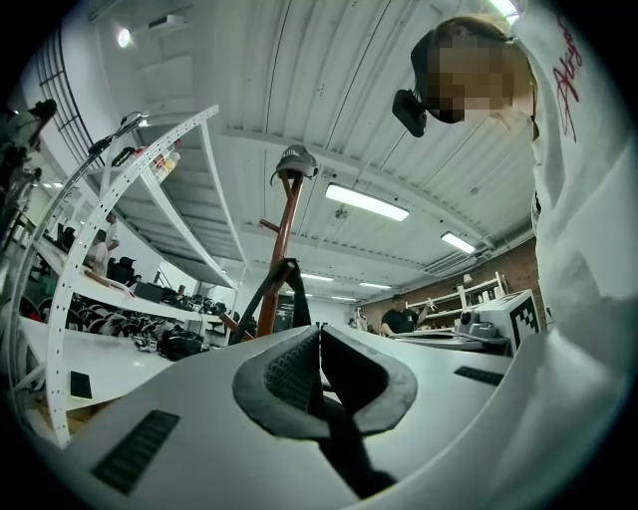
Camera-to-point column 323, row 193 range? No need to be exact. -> 2.2 m
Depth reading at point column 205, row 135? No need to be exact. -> 0.6 m
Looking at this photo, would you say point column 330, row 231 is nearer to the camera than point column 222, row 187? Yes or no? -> no
